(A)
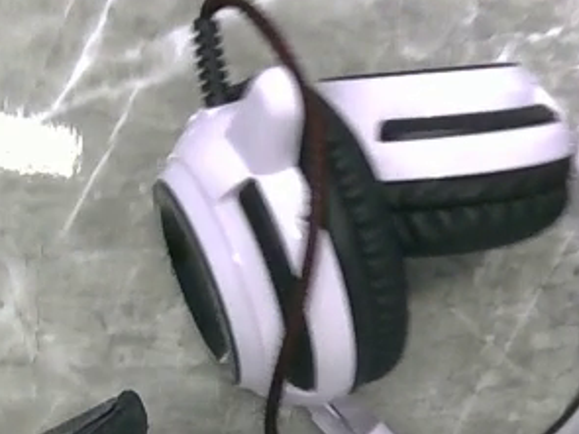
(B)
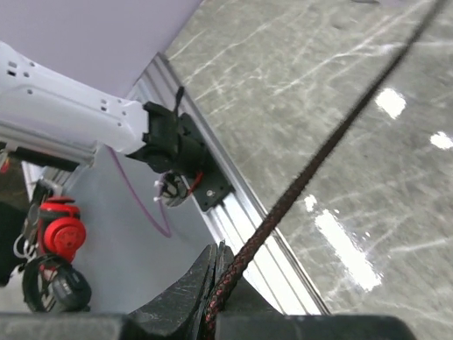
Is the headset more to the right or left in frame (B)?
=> Left.
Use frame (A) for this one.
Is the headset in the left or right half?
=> Right.
